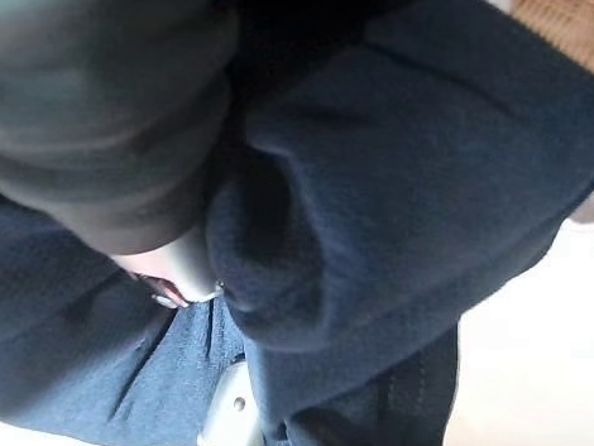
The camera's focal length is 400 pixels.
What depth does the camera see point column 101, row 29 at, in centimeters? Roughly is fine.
5 centimeters
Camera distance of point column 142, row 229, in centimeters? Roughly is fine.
8 centimeters
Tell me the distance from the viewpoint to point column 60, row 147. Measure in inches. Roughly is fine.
2 inches
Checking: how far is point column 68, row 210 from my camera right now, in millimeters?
71 millimeters
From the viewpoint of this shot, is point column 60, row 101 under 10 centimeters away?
yes
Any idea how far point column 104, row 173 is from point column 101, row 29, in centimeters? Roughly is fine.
3 centimeters
